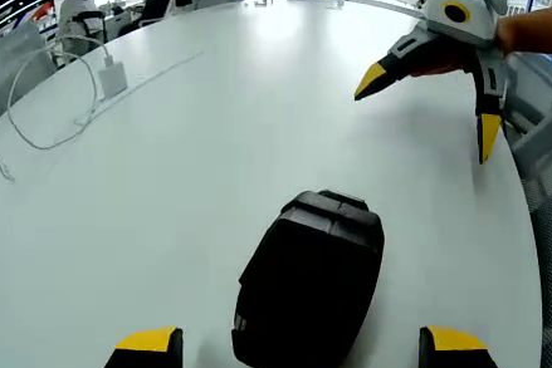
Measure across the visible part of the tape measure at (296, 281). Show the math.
True size ≈ 4.3 cm
Edges: (248, 264), (369, 308)
Size in the image = √((369 - 248)² + (308 - 264)²) = 129 px
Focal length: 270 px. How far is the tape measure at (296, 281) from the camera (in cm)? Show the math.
Distance from the camera = focal length · true size / size in the image = 270 · 4.3 / 129 = 9.0 cm
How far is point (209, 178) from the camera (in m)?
0.22
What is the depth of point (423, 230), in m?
0.20
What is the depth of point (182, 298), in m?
0.15
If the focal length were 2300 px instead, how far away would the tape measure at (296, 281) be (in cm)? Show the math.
Distance from the camera = focal length · true size / size in the image = 2300 · 4.3 / 129 = 76.7 cm
